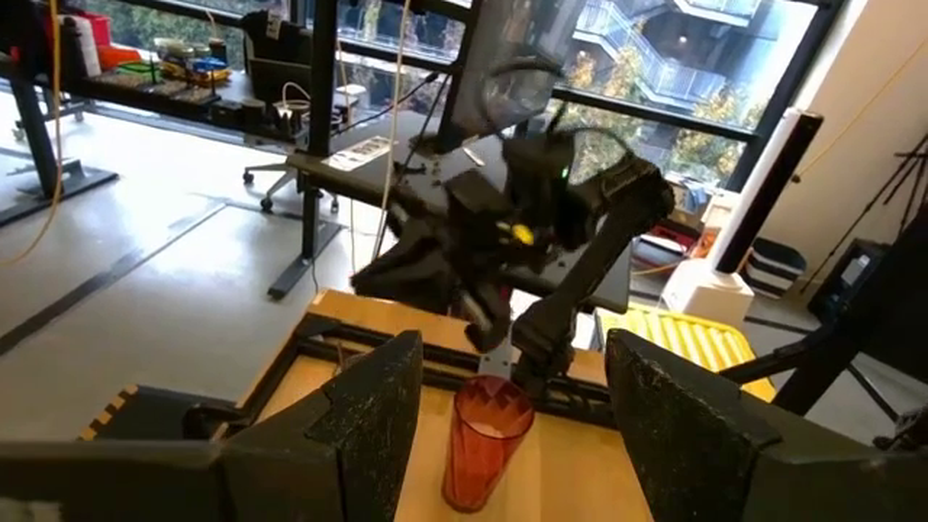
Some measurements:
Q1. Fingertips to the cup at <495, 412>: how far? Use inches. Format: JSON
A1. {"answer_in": 17.4}

